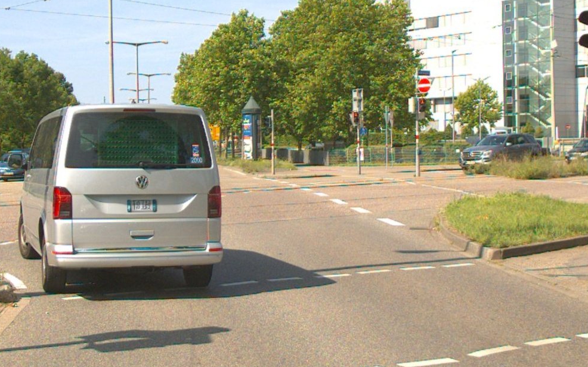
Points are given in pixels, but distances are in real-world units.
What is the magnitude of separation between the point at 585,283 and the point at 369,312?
3403mm

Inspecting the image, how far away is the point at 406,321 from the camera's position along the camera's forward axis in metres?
8.86

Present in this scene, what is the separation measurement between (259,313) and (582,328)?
9.45ft

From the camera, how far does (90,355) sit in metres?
7.09

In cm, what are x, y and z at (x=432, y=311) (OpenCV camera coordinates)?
(131, 116, 945)

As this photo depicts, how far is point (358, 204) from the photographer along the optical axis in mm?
24276

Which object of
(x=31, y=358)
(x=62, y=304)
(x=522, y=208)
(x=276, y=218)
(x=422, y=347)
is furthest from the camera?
(x=276, y=218)

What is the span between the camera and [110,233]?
9.36 metres

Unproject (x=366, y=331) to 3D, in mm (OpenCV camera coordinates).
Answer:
(605, 1199, 8344)

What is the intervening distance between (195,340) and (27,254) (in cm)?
697

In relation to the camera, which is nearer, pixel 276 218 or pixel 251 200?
pixel 276 218

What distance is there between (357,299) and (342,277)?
158cm

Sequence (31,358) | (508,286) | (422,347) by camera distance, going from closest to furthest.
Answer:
1. (31,358)
2. (422,347)
3. (508,286)

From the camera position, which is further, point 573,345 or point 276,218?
point 276,218

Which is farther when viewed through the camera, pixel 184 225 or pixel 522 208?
pixel 522 208

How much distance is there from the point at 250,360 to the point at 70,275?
2.97 metres

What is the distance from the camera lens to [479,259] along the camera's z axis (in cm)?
1376

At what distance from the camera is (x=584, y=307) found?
32.5ft

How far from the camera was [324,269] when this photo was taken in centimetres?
1237

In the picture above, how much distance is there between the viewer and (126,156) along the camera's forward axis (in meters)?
9.34

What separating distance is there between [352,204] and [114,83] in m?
23.2

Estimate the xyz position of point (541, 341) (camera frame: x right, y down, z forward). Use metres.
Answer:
(1.99, 1.22, 8.11)

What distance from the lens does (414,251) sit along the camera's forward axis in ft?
47.8
